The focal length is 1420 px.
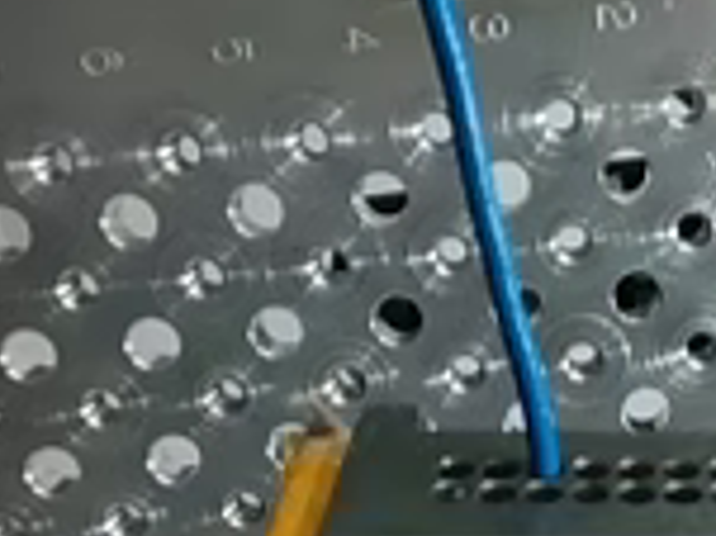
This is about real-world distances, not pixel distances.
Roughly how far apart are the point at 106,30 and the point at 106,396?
6.0 centimetres

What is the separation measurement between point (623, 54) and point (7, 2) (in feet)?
0.319

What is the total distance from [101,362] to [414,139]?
65mm

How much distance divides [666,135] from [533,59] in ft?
0.084

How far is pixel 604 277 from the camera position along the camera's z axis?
24.4 cm

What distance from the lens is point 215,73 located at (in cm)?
24.0

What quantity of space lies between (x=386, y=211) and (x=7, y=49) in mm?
63

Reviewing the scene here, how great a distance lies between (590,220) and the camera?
243mm

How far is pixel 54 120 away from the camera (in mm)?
243

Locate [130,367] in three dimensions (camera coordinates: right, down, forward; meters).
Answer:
(-0.038, 0.017, 0.250)

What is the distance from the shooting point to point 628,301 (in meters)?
0.249

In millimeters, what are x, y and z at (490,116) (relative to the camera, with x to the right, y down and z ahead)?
(22, -25, 239)

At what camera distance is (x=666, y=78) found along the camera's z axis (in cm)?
24.0

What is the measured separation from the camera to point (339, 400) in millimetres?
249

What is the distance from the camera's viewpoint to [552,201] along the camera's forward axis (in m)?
0.243

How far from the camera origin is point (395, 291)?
0.245 m

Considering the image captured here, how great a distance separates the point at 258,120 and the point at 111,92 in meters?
0.023

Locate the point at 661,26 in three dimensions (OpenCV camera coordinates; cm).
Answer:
(5.0, -4.0, 23.8)
